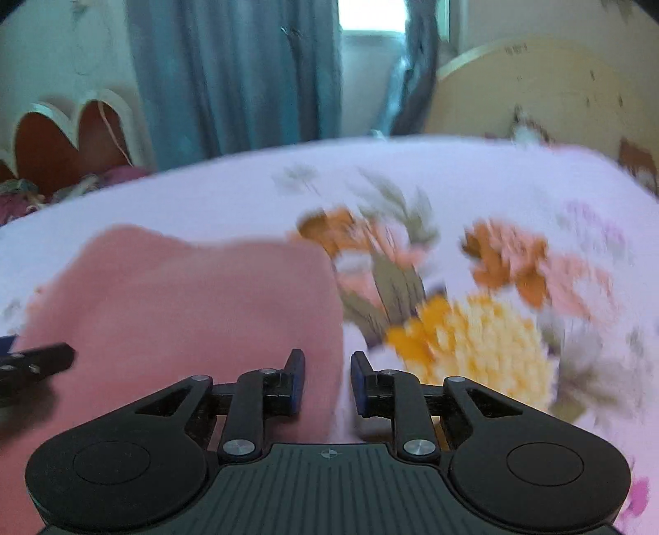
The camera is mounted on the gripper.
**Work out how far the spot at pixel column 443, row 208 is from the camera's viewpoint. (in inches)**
11.5 in

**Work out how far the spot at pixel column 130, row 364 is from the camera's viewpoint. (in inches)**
5.6 in

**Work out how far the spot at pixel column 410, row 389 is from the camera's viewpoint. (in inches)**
3.4 in

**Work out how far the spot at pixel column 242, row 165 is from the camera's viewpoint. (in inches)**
15.4 in

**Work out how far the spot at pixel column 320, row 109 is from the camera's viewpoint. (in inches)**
39.6 in

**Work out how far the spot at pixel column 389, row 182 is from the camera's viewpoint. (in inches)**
13.0 in

